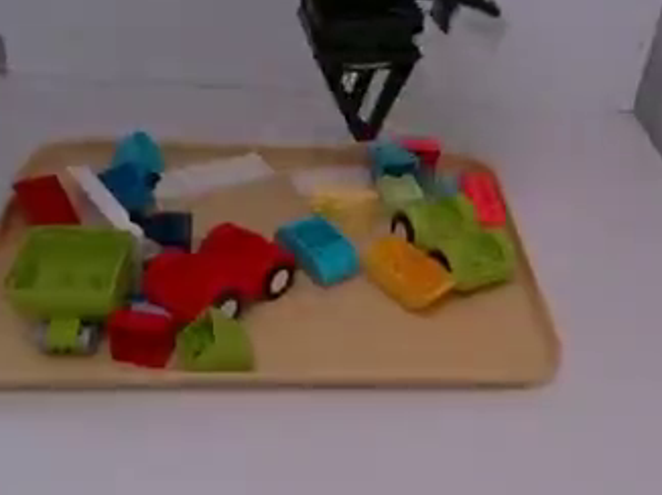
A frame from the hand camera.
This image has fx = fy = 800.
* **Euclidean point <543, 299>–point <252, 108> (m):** 0.355
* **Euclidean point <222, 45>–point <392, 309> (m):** 0.366
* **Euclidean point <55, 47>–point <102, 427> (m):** 0.457
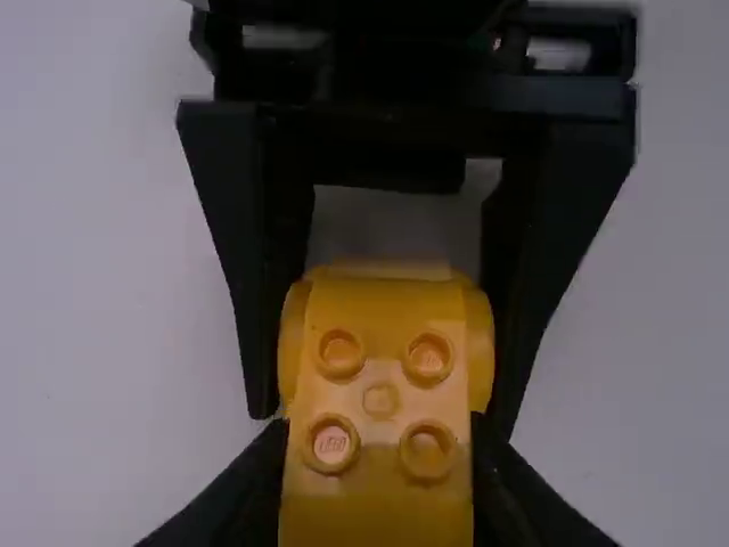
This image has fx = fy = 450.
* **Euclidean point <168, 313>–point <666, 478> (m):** 0.161
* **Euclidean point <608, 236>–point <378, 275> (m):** 0.104
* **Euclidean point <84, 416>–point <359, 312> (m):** 0.102
